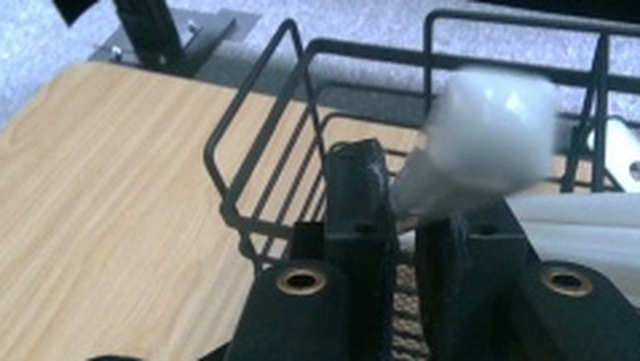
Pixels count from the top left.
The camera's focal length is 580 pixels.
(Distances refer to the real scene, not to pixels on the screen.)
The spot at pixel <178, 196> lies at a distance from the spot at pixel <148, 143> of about 0.053 meters.
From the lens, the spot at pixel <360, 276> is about 0.079 meters away.
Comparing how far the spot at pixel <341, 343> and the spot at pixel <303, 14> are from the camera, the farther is the spot at pixel <303, 14>.
